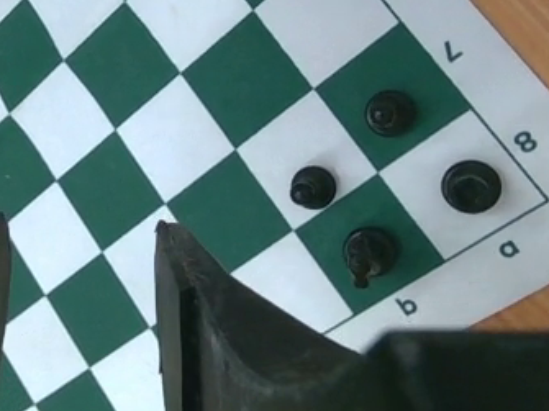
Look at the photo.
The camera's distance to the spot at pixel 245,30 comes out to 264 millimeters.
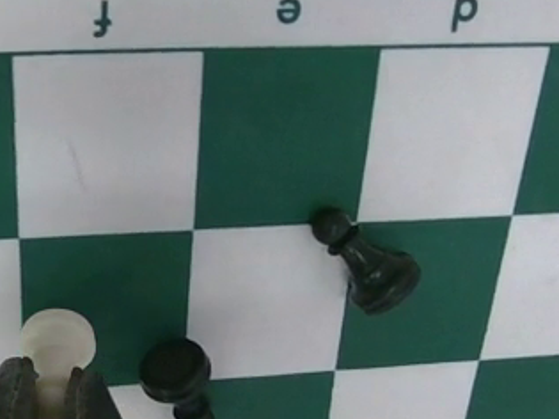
The camera's distance to the spot at pixel 247,100 comes out to 160 millimeters.
